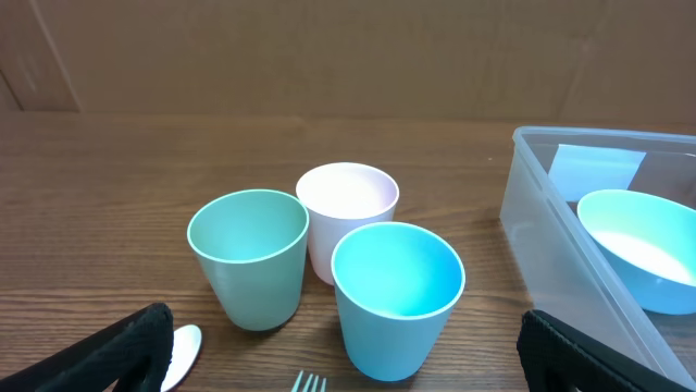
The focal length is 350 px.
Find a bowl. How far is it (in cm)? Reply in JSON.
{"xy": [638, 224], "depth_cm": 33.6}
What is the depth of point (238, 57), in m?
0.530
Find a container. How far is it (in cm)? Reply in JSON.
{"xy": [571, 161], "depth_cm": 33.4}
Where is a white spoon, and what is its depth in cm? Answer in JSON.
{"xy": [187, 335], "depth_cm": 24.9}
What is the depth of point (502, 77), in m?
0.556
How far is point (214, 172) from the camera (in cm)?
44.0
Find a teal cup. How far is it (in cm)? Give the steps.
Pixel: (247, 229)
Edges: (231, 194), (293, 314)
Apparent size = sqrt((293 - 231)^2 + (314 - 194)^2) = 135 px
Actual size: about 9.9 cm
Distance from the camera = focal length * actual size / apparent size = 350 * 9.9 / 135 = 25.7 cm
